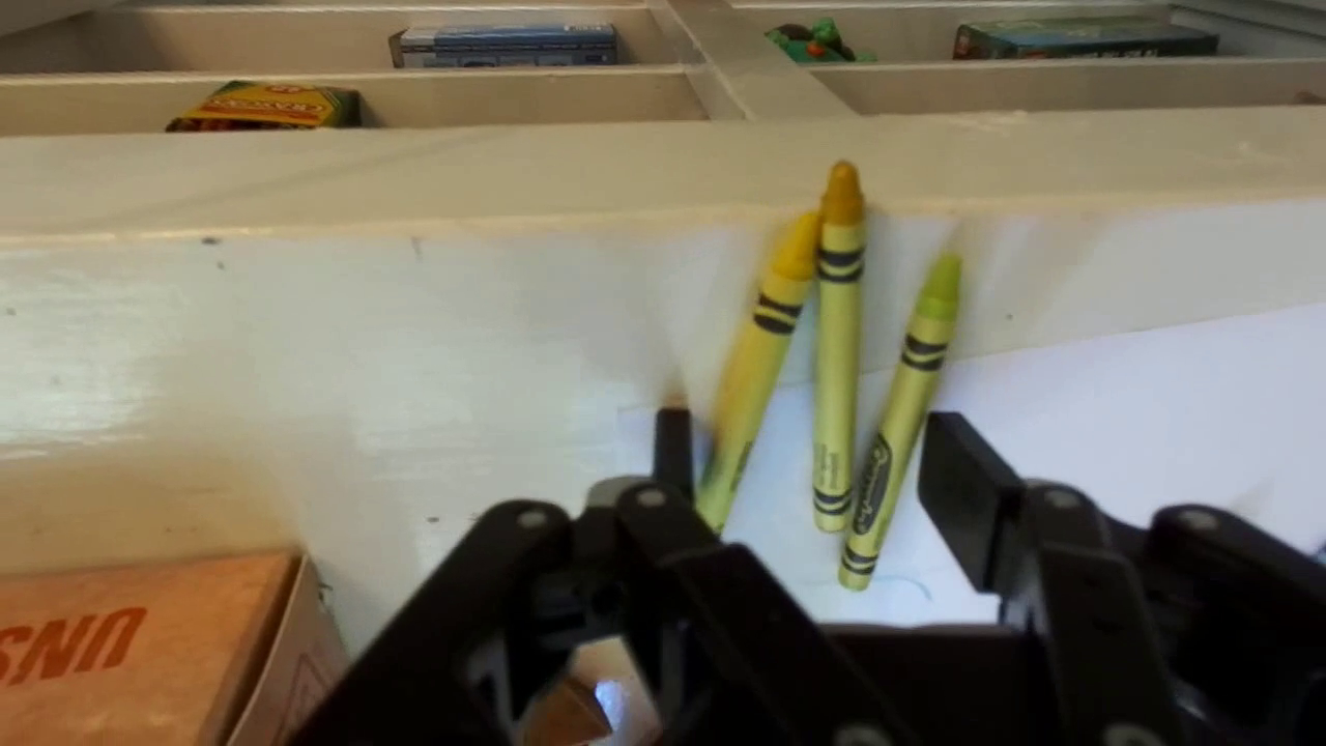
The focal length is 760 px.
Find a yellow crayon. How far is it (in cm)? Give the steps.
Location: (755, 363)
Opposite edges: (730, 347), (782, 365)
Size in pixels = sqrt((782 - 730)^2 + (365 - 347)^2) = 55 px
Actual size ≈ 1.1 cm
Distance from the camera = focal length * actual size / size in pixels = 760 * 1.1 / 55 = 15.2 cm
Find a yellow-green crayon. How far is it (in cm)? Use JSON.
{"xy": [903, 413], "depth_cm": 16.4}
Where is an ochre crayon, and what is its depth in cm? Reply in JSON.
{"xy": [839, 363], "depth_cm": 15.3}
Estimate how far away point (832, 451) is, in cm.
16.6
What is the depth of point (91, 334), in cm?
14.0
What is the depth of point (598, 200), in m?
0.144
